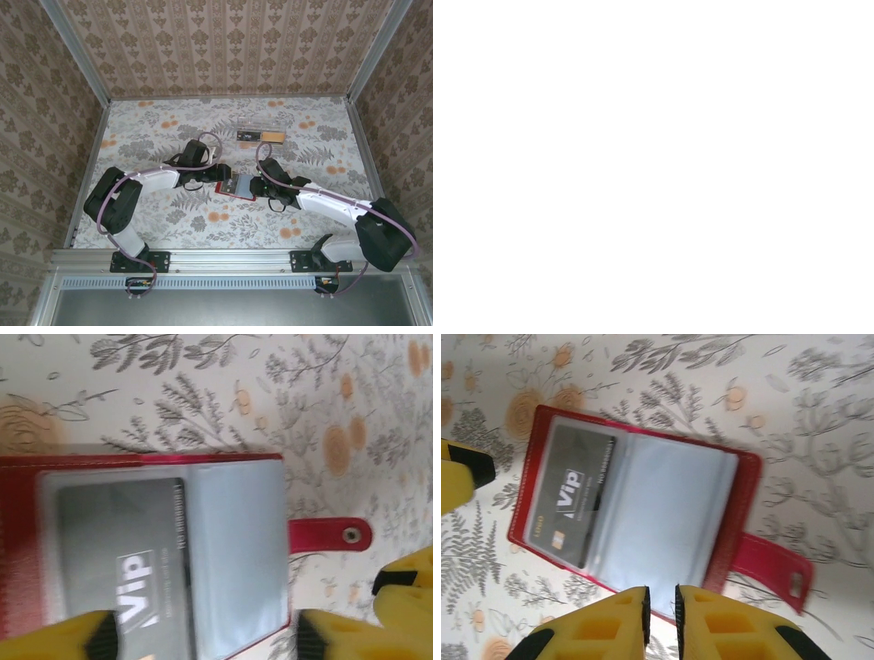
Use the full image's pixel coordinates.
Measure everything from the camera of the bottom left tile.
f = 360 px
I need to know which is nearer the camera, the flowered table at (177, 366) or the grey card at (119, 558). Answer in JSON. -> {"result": "grey card"}
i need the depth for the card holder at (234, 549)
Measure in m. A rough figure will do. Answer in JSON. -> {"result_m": 0.18}
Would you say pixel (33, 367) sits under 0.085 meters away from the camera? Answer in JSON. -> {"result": false}
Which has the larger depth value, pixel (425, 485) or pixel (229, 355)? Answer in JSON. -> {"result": "pixel (425, 485)"}
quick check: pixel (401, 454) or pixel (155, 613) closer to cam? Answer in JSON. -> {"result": "pixel (155, 613)"}
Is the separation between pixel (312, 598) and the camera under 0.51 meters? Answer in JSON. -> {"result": true}
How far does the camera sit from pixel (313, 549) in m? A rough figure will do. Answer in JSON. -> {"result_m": 0.22}
